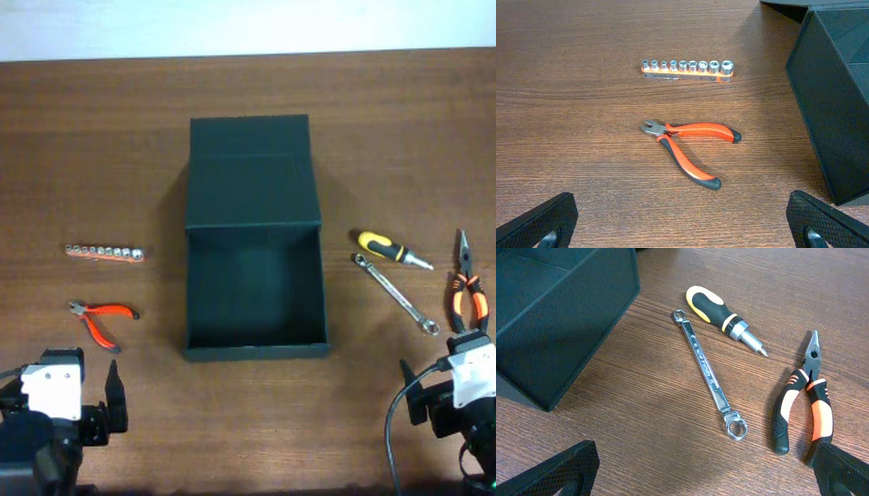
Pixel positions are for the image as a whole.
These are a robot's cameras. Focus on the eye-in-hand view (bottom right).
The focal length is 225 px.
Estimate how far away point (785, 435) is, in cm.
19.0
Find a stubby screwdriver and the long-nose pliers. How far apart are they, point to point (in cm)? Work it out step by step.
Stubby screwdriver: pixel (724, 319), depth ~ 25.0 cm
Long-nose pliers: pixel (821, 412), depth ~ 20.6 cm
Difference across the image ~ 12.8 cm
Depth difference = 25.0 - 20.6 = 4.4 cm
Distance = sqrt(difference across the image**2 + depth difference**2) = sqrt(12.8**2 + 4.4**2) = 13.5 cm
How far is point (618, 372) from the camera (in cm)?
22.2
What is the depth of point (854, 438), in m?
0.212
